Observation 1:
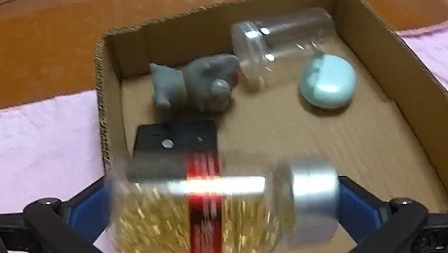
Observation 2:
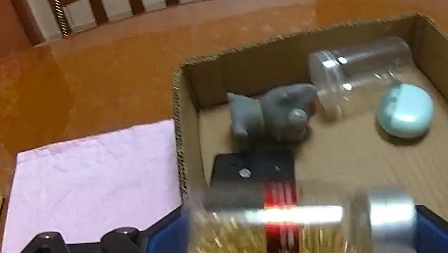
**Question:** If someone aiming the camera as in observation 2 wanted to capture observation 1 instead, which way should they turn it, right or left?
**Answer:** right

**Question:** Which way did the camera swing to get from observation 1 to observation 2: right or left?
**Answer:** left

